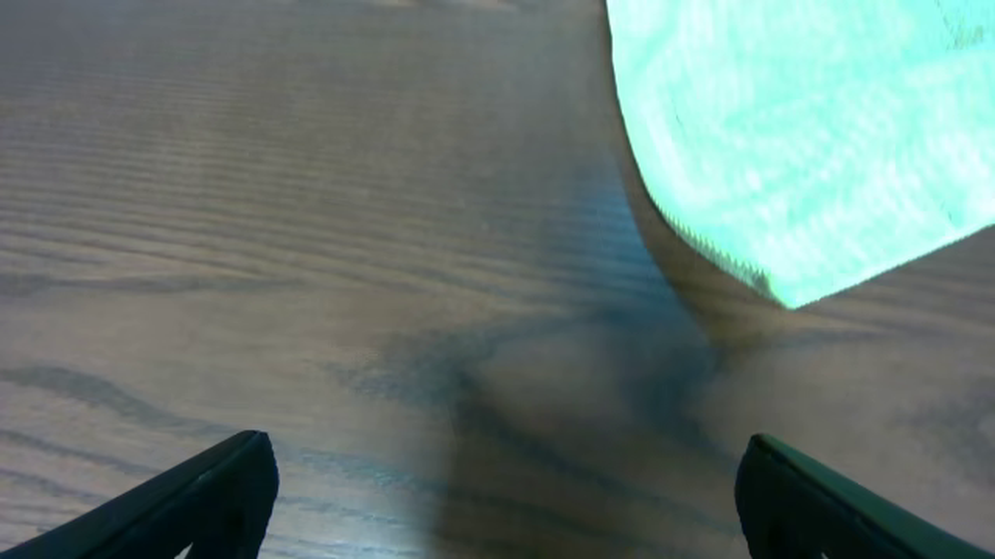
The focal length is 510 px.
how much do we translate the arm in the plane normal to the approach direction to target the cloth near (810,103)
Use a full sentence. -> Relative to where the gripper currently aims, the cloth near (810,103) lies 15.0 centimetres right and 4.3 centimetres up.
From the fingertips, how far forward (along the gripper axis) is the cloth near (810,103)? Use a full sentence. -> The gripper's remaining advance to be level with the cloth near (810,103) is 18.5 centimetres.
